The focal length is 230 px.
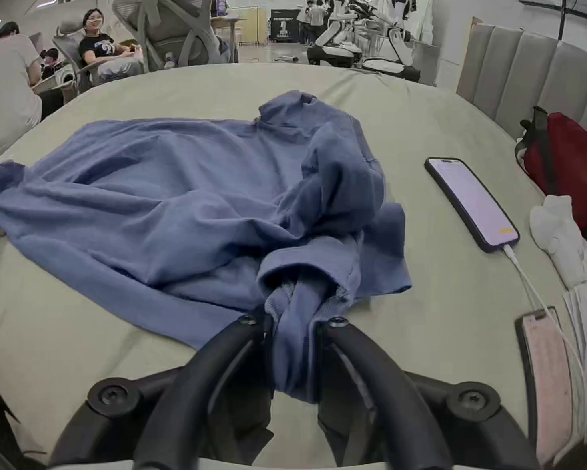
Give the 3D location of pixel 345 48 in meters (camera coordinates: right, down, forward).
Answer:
(0.786, -2.815, 2.623)

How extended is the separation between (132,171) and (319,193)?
221mm

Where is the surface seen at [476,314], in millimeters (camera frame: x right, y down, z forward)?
(152, 72, 145)

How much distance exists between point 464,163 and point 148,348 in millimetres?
432

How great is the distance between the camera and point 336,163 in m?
0.132

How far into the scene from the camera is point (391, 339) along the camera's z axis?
14.0 cm

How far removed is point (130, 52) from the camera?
973mm

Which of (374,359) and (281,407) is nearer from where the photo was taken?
(374,359)

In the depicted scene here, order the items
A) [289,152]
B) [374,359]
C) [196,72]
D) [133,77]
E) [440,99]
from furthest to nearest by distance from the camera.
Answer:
[133,77]
[196,72]
[440,99]
[289,152]
[374,359]

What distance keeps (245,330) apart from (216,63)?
1.361 meters

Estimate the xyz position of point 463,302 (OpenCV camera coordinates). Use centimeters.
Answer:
(14.1, 6.1, 15.3)

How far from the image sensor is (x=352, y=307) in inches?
5.94

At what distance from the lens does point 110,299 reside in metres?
0.131

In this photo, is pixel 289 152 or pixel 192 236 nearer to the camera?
pixel 192 236

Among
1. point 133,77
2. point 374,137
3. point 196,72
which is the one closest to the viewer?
point 374,137

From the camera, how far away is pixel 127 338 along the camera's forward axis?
127 mm

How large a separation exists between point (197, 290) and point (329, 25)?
3843 mm

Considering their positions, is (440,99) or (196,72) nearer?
(440,99)

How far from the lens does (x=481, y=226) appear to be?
0.644 ft

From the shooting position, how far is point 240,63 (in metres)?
0.735

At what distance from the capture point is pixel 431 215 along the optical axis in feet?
0.707

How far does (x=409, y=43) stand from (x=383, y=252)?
122.35 inches

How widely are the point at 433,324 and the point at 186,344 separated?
17.3 centimetres
